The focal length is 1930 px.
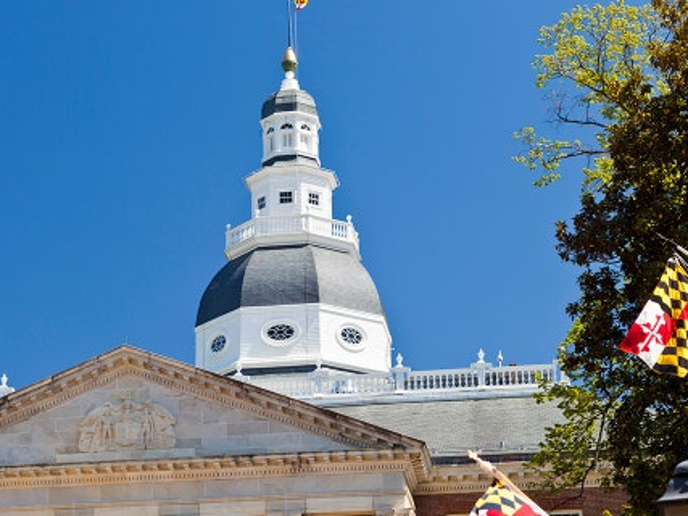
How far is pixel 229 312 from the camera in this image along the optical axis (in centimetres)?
6600

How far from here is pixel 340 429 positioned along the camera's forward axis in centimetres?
4788

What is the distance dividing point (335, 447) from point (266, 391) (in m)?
2.24

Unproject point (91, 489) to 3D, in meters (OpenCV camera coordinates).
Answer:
(-6.40, 5.85, 48.62)

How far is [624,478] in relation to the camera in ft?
124

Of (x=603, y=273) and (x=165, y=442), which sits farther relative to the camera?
(x=165, y=442)

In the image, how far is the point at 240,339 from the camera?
6520cm

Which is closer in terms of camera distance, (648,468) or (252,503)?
(648,468)

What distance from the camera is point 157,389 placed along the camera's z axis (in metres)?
49.5

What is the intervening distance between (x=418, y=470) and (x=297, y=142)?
82.1 ft

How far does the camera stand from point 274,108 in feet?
237

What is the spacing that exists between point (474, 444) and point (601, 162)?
429 inches

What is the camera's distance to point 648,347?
29.5 meters

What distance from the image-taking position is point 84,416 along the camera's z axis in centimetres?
4927

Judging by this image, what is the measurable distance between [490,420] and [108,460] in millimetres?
11399

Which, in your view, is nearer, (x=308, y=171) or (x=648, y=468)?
(x=648, y=468)

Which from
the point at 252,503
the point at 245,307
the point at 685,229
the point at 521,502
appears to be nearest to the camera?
the point at 521,502

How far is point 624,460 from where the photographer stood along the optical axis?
37442 mm

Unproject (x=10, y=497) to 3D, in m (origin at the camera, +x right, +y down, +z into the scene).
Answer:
(-8.43, 6.05, 48.58)

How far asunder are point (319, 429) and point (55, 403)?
6905 millimetres

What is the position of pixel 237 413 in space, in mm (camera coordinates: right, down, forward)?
(-2694, 3939, 48773)

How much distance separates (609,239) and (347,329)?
28101mm

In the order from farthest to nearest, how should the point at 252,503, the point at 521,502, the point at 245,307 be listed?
the point at 245,307 > the point at 252,503 > the point at 521,502
